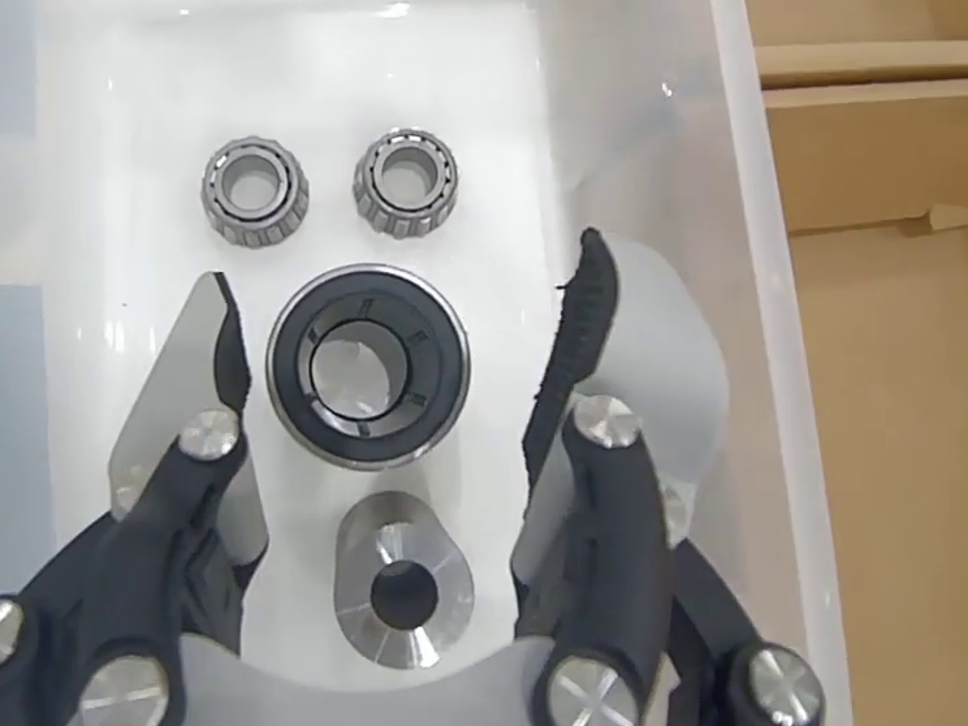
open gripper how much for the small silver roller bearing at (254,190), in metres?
0.036 metres

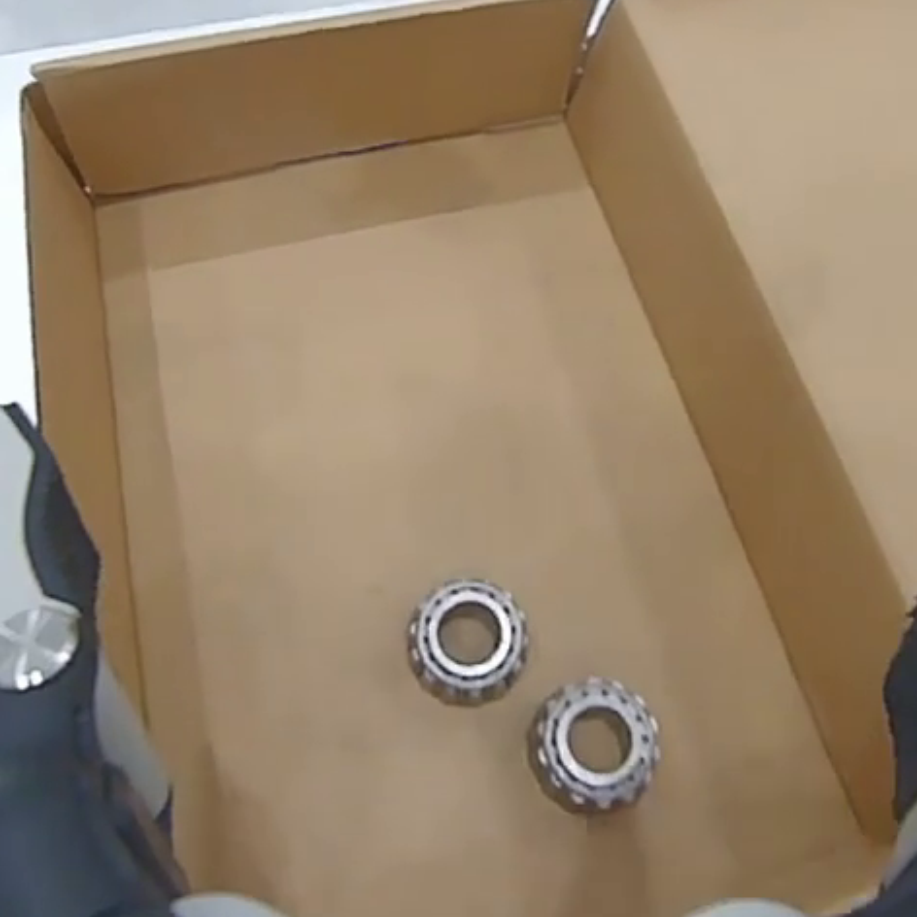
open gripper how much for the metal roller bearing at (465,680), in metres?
0.036 metres

